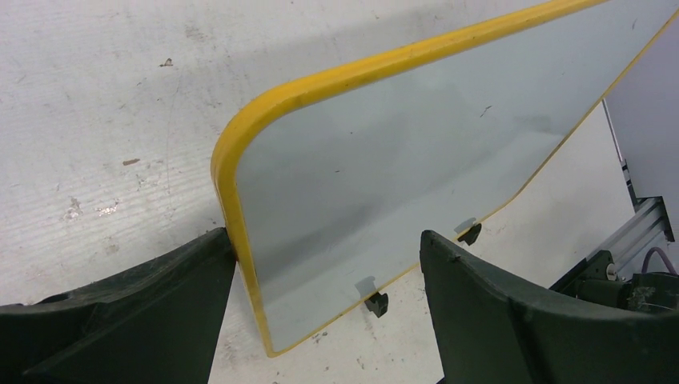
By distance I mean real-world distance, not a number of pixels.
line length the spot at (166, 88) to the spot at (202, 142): 5 cm
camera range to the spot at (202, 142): 31 cm
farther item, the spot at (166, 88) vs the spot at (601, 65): The spot at (166, 88)
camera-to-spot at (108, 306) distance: 7 cm
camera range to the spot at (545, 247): 51 cm
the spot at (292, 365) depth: 33 cm
